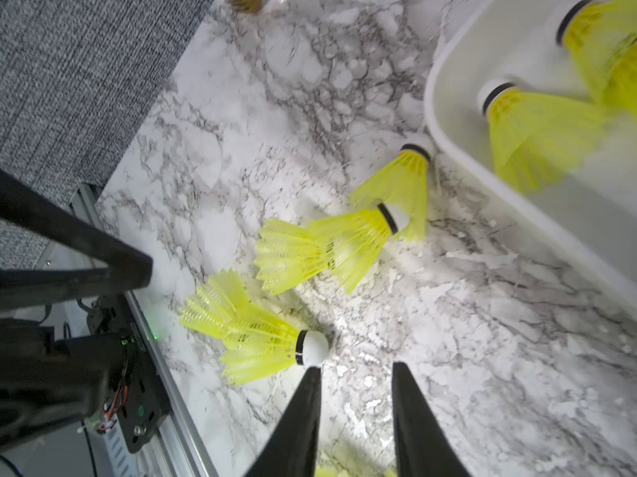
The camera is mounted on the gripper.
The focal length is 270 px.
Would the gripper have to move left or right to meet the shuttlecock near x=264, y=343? left
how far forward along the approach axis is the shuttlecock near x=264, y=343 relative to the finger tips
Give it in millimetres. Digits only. 94
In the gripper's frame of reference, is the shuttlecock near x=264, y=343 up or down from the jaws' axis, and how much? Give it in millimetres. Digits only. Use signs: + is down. 86
